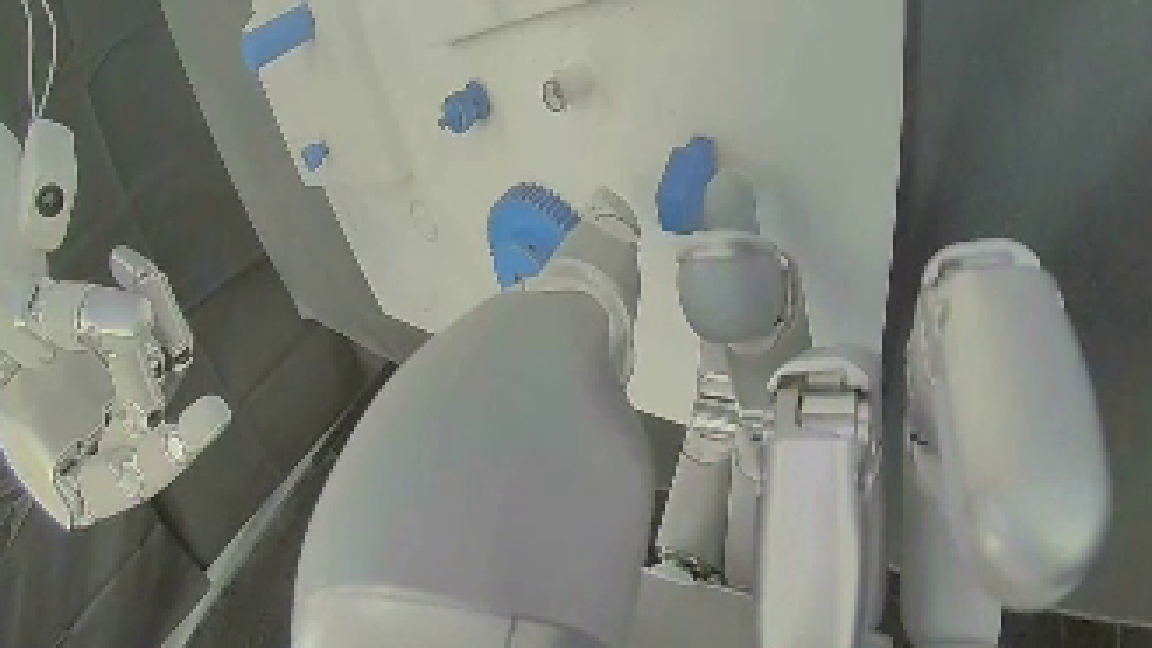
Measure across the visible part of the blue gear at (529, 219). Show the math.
Actual span ≈ 4.0 cm
Edge pixels: (495, 267), (549, 194)
Span in pixels = sqrt((549 - 495)^2 + (267 - 194)^2) = 91 px
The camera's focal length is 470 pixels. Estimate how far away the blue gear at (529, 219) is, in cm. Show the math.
Depth = focal length * actual span / span in pixels = 470 * 4.0 / 91 = 20.7 cm
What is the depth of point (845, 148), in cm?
12.2
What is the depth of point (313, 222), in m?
0.391
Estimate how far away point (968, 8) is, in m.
0.090
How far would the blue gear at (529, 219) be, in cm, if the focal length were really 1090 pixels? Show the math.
Depth = focal length * actual span / span in pixels = 1090 * 4.0 / 91 = 47.9 cm
